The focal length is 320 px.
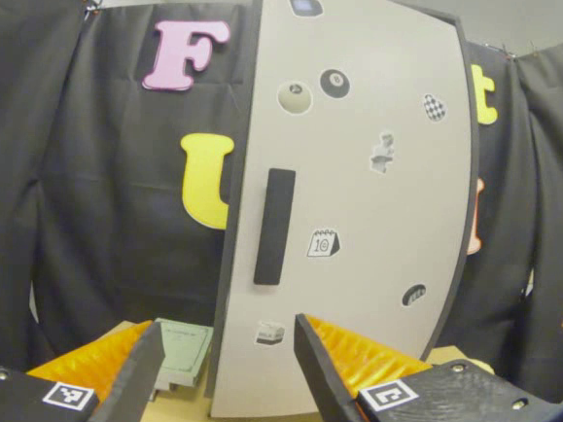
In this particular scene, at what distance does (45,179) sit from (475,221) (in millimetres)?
1538

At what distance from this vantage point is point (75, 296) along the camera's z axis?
2.994 ft

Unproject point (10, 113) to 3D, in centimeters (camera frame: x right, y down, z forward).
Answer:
(-87.4, -33.1, 67.1)

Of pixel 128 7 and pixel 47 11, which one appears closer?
pixel 47 11

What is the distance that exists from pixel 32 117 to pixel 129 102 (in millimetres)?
375

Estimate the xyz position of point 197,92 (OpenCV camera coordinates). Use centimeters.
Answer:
(-27.7, -45.3, 95.1)

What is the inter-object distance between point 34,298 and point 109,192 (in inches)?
24.41

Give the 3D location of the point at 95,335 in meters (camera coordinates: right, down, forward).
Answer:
(-0.662, 0.575, 0.939)

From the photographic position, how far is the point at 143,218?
92.8cm

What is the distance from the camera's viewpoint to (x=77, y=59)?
2.887ft

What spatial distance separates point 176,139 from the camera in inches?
36.99

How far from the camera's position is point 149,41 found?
93.3 cm

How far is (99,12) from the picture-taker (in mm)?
902

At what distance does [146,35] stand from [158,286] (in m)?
1.066

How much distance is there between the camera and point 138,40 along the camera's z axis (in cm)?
91.8

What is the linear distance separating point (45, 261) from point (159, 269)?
0.460m

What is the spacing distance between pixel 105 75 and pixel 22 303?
103.7 cm

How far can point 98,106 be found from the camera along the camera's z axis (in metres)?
0.912

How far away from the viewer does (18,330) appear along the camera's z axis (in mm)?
751
